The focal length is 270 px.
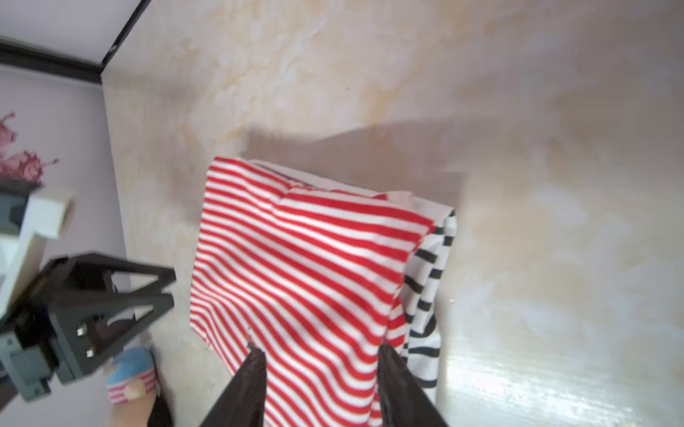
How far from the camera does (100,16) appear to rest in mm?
413

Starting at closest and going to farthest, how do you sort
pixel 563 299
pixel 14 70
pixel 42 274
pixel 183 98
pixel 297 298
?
1. pixel 563 299
2. pixel 297 298
3. pixel 42 274
4. pixel 183 98
5. pixel 14 70

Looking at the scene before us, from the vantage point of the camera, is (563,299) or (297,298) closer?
(563,299)

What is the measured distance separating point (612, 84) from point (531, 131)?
32mm

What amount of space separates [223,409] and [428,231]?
4.07 inches

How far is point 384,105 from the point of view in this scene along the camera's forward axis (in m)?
0.186

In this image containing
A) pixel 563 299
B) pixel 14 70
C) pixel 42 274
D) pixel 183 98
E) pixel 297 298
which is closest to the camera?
pixel 563 299

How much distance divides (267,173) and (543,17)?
0.616ft

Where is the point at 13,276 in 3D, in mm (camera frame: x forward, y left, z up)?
(175, 239, -43)

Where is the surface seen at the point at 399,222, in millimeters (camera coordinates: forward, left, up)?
(138, -29, -4)

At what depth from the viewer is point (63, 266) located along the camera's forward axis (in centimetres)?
22.2

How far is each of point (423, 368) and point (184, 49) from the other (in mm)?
408

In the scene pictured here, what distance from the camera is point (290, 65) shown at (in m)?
0.229

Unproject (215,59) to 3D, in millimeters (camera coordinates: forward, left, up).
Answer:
(285, 142, 162)

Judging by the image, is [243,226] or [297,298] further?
[243,226]

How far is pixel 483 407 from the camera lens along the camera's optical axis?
0.568 ft

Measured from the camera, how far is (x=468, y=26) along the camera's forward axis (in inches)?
6.09

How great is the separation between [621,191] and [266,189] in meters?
0.199

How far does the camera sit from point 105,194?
533 mm

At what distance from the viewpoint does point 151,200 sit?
16.49 inches

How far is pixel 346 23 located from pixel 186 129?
254 mm

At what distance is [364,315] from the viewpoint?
0.497 feet

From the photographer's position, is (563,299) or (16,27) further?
(16,27)
